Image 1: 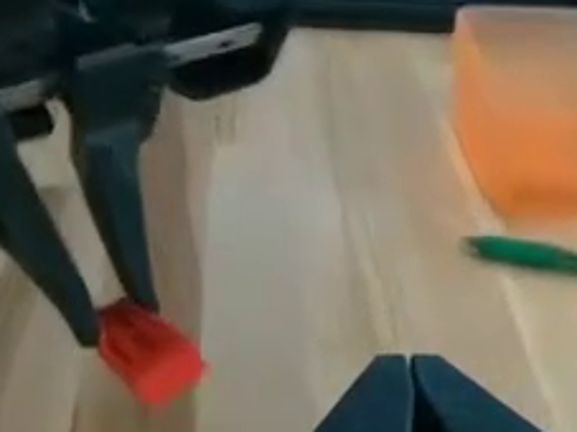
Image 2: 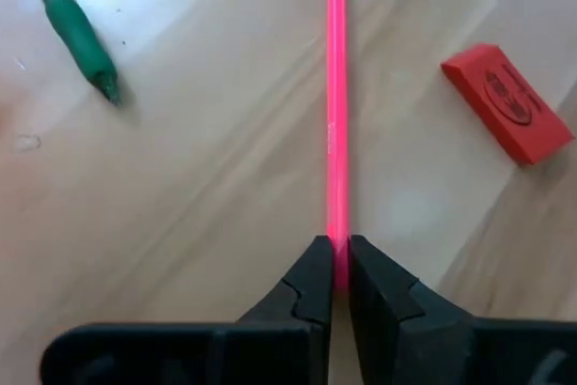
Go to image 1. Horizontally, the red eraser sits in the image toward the left.
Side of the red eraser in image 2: right.
